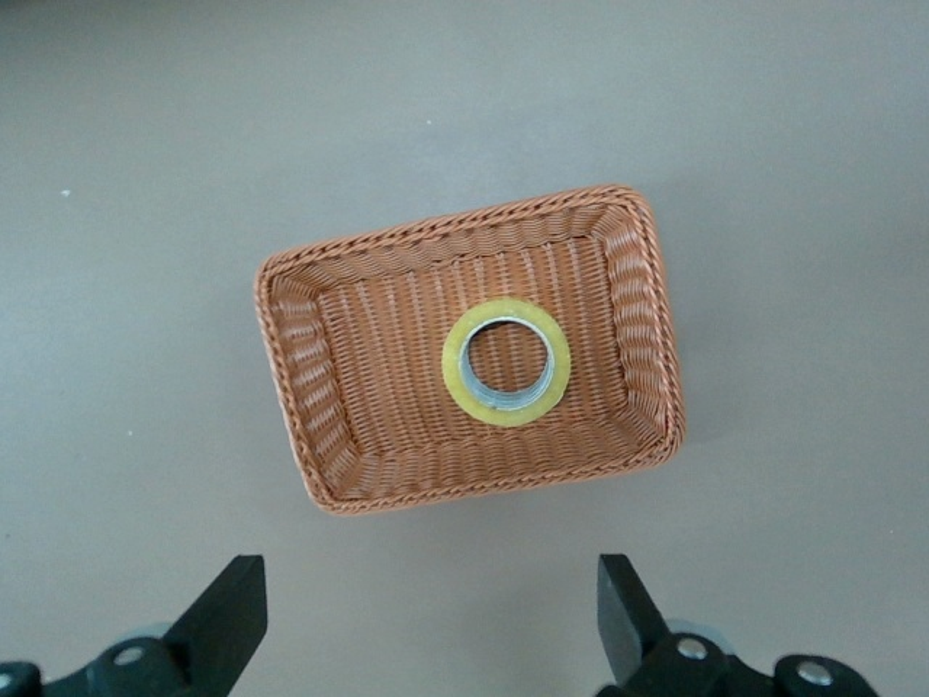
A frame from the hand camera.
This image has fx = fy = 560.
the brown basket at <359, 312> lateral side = Left.
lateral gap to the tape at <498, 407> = 3.6 centimeters right.
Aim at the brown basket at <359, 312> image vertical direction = Up.
